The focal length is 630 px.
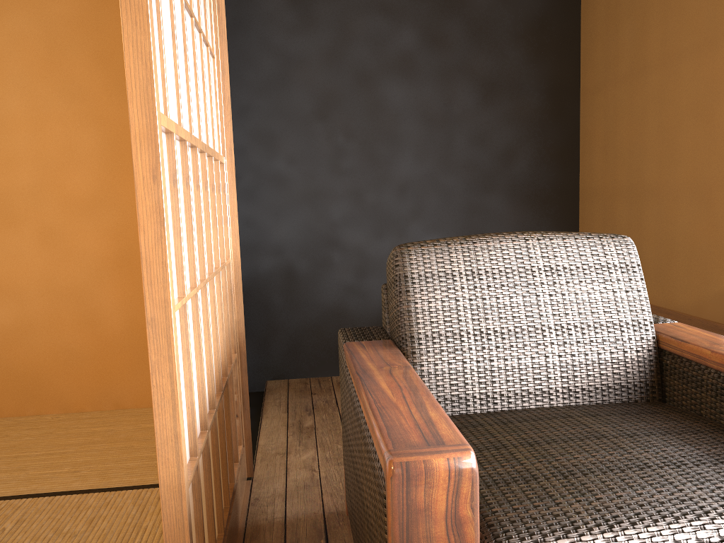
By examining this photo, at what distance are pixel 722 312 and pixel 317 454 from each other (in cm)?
148

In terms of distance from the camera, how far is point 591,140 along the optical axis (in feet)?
9.90

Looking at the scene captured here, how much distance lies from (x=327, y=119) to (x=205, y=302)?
183 cm

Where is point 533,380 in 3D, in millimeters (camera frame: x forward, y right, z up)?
(1424, 389, -218)

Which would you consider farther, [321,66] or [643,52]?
[321,66]

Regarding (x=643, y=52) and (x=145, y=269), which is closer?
(x=145, y=269)

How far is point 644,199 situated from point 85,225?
91.8 inches

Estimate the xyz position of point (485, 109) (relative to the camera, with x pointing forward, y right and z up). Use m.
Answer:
(3.07, 0.60, 0.85)

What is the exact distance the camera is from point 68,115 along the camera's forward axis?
2.57 m

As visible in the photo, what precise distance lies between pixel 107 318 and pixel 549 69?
7.79 ft

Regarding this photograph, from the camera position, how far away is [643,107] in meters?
2.57

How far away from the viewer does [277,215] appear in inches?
119

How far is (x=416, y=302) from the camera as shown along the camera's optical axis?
1448 mm

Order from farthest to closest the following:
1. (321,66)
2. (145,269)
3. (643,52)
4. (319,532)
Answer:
(321,66) → (643,52) → (319,532) → (145,269)

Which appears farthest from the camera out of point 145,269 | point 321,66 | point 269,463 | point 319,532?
point 321,66

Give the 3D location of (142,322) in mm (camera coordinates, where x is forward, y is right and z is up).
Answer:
(2711, -949, -167)

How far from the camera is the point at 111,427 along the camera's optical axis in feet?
8.26

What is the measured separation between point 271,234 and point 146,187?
2116mm

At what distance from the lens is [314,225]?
304cm

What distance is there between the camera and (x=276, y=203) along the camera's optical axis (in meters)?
3.01

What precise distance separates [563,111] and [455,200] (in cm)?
70

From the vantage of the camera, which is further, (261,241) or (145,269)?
(261,241)

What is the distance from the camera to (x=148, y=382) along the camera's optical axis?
2.75 m
